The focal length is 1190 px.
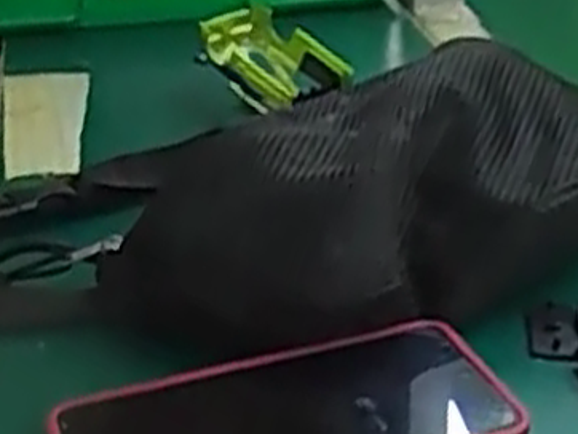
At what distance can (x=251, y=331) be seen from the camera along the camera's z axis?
0.45 meters

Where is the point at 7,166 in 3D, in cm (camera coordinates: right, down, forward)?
(-15.8, -2.8, 66.4)

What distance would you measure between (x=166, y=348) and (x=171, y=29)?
1.204 feet

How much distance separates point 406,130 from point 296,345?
0.378ft

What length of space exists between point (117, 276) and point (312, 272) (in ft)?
0.33

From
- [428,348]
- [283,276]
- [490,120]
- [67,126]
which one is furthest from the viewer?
[67,126]

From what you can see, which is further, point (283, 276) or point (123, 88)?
point (123, 88)

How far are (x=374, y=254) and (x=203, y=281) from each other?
6.8 cm

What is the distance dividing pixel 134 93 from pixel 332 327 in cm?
33.9

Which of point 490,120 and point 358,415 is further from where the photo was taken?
point 358,415

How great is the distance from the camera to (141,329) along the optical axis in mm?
487

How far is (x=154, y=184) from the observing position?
618 mm

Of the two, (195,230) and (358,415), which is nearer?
(195,230)

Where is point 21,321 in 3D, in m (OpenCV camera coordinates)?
(-0.119, 0.047, 0.527)

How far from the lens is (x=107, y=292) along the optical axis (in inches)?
20.24

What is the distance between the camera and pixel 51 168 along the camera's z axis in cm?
65.5

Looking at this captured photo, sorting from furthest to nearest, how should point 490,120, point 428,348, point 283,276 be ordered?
point 428,348
point 490,120
point 283,276

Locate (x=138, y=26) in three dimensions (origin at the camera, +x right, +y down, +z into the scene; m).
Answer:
(-0.103, -0.130, 0.812)

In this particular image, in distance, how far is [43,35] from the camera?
81.6 centimetres

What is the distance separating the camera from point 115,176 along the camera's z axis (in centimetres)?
62.6

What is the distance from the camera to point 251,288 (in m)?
0.46

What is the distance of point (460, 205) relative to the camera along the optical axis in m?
0.50

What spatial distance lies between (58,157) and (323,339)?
0.866 feet
